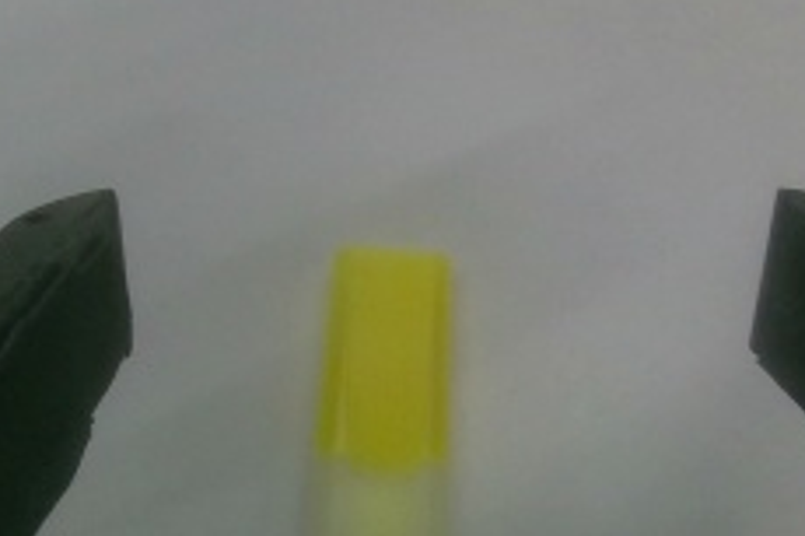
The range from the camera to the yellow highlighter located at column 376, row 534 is 14 cm.
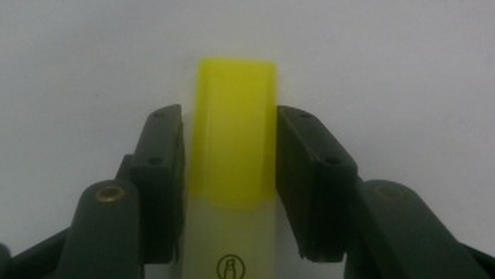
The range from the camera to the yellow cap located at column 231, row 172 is 9 cm.
